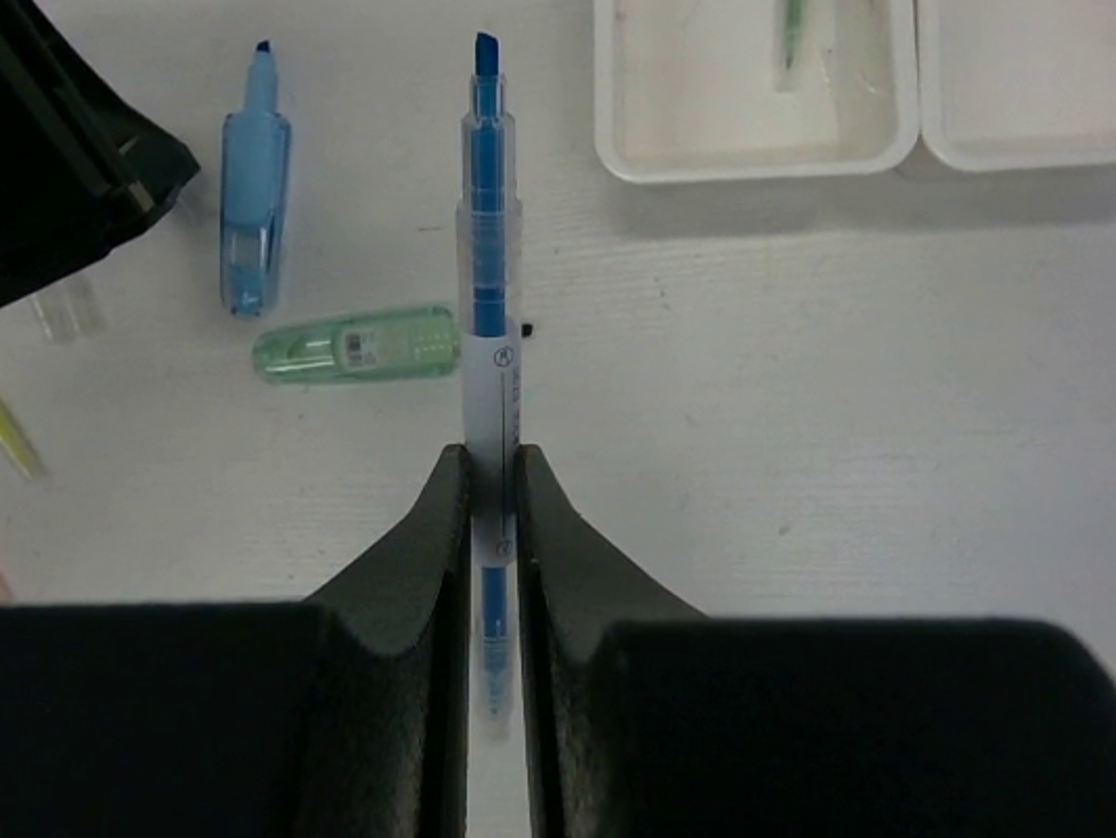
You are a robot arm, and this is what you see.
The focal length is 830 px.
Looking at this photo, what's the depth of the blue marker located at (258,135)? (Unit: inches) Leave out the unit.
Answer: 13.1
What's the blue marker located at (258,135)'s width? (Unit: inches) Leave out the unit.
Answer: 1.0
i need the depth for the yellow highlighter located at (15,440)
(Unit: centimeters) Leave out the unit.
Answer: 35.9
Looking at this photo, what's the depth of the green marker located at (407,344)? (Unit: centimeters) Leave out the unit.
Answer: 32.2
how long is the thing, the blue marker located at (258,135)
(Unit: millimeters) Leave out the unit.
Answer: 114
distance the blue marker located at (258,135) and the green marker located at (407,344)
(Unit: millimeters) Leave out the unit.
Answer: 105
